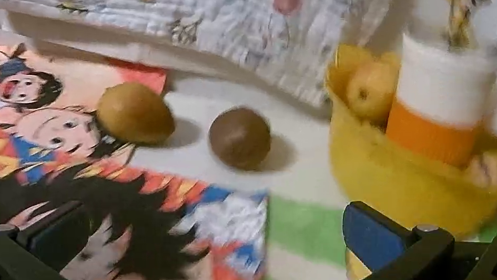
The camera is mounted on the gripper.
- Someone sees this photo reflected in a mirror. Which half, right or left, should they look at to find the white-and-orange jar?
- left
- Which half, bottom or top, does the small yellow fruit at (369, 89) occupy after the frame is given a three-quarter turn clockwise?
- top
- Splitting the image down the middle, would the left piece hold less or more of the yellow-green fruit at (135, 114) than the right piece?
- more
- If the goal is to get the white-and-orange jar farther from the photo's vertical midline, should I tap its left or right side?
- left
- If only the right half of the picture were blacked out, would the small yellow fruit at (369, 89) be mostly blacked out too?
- yes
